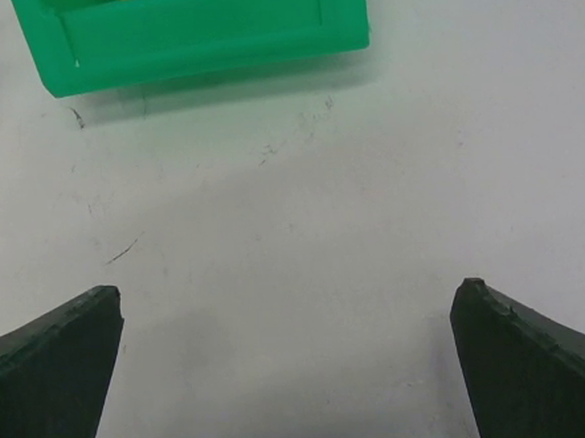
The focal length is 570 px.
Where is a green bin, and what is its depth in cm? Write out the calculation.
Position in the image: (285, 15)
Opposite edges: (11, 0), (364, 0)
Size in pixels = 364 - 11 = 353 px
Physical size ≈ 12.0 cm
Distance from the camera = focal length · physical size / size in pixels = 570 · 12.0 / 353 = 19.4 cm
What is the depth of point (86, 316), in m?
0.124
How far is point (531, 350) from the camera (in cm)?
10.3
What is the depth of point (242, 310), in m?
0.194
